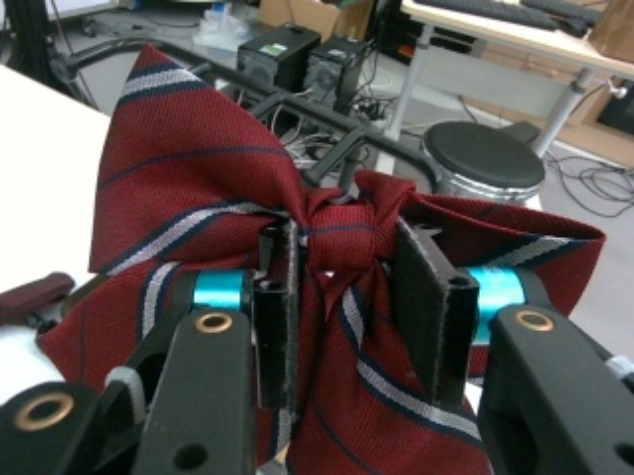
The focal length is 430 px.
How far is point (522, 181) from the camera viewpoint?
3.393ft

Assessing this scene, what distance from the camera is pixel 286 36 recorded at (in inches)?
64.17

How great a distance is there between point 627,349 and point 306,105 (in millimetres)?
1457

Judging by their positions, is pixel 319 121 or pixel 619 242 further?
pixel 619 242

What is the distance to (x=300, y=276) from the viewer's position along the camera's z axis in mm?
94

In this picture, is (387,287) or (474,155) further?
(474,155)

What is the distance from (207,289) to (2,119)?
1.721ft

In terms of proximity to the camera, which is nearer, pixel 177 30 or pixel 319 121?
pixel 319 121

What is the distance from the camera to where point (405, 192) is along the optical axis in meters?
0.107

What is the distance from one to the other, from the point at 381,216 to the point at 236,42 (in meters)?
2.532

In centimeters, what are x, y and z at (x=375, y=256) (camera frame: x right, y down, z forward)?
(1.3, 0.4, 10.0)

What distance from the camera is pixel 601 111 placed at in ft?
6.954

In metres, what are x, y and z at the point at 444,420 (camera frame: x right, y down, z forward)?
(0.027, 0.039, 0.092)

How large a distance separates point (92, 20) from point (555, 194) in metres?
2.387

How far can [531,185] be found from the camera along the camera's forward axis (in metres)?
1.030

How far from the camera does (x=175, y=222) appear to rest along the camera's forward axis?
0.105 metres

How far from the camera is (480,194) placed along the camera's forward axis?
1037 millimetres
